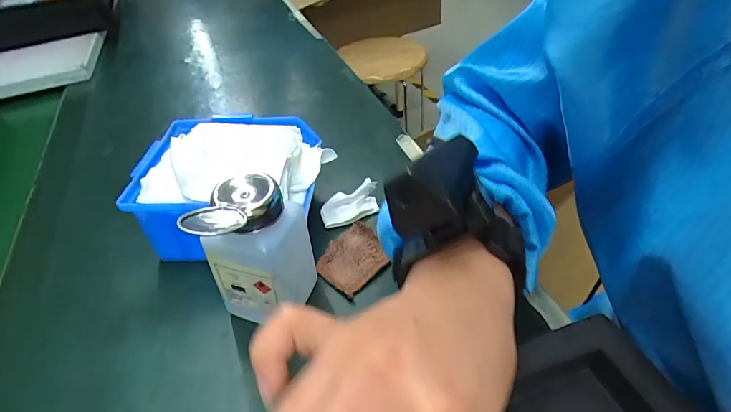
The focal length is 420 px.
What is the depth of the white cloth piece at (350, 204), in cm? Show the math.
Edge pixels: (320, 212), (376, 187)
Real size: about 5.5 cm
Size in pixels = sqrt((376 - 320)^2 + (212 - 187)^2) = 61 px
Depth = focal length * real size / size in pixels = 420 * 5.5 / 61 = 37.9 cm
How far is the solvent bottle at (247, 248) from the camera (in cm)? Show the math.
Edge pixels: (229, 177), (305, 303)
Real size: about 9.6 cm
Size in pixels = sqrt((305 - 229)^2 + (303 - 177)^2) = 147 px
Depth = focal length * real size / size in pixels = 420 * 9.6 / 147 = 27.4 cm
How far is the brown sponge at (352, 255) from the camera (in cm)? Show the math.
Edge pixels: (325, 281), (375, 233)
Real size: about 5.4 cm
Size in pixels = sqrt((375 - 325)^2 + (281 - 233)^2) = 69 px
Depth = focal length * real size / size in pixels = 420 * 5.4 / 69 = 32.9 cm
